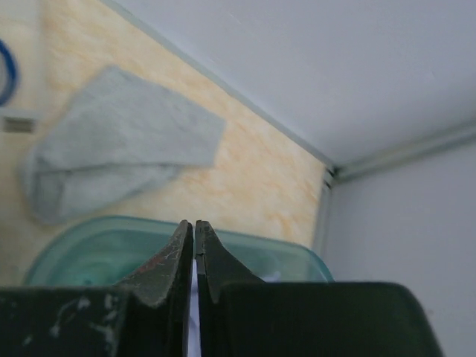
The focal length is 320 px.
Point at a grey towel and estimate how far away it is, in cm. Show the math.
Position in the image: (134, 132)
Endpoints: (93, 80), (138, 192)
Size in pixels = sqrt((138 - 93)^2 + (192 - 80)^2) = 121 px
True size ≈ 14.6 cm
Depth = focal length * true size / size in pixels = 320 * 14.6 / 121 = 38.6 cm
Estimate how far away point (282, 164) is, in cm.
55.4
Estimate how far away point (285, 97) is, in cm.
54.8
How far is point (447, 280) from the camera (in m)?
0.413
